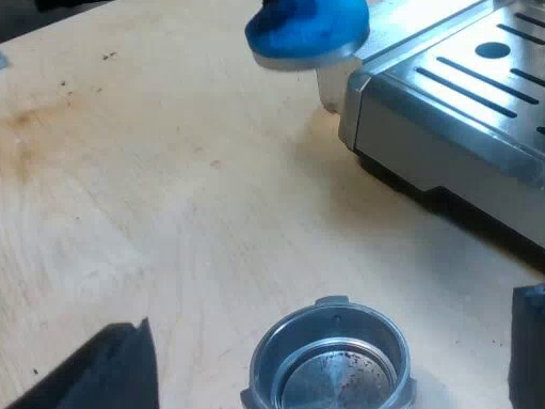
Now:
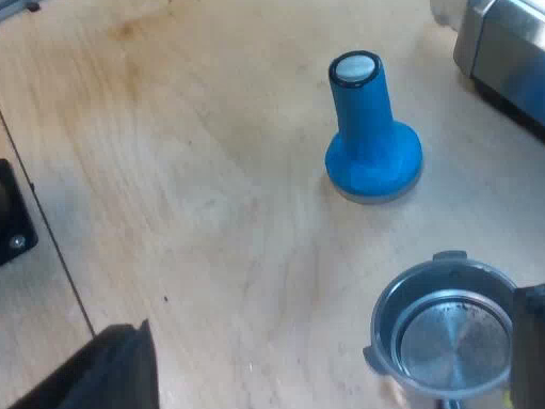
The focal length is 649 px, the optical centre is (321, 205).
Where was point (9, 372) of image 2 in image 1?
out of view
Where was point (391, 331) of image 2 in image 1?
[273, 378]
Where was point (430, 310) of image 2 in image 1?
[313, 359]
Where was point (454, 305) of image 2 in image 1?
[337, 354]
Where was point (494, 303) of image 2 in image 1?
[376, 349]
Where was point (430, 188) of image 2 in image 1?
[317, 252]
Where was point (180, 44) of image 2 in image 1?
[77, 130]
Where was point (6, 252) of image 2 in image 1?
out of view
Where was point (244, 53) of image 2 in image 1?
[141, 138]
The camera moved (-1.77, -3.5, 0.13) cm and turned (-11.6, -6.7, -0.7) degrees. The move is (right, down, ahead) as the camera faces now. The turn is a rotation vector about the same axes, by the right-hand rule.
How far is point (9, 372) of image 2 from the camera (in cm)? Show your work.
In image 1: out of view, so can't triangulate
Depth by eye ≈ 31.4 cm
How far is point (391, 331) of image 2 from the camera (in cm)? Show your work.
In image 1: (273, 378)
Lens distortion: small
Without the rotation = (273, 378) rotated by (11.6, 6.7, 0.7) degrees = (348, 242)
Disparity in y = 242 - 331 = -89 px
Pixels from centre = 242 - 205 = 37 px
Depth = (focal length · move down - pixels from centre · move ahead) / disparity = (649 · (-3.5) - 37 · 0.13) / (-89) = (-2271.5 - 4.81) / (-89) = -2276.31 / (-89) = 25.6 cm
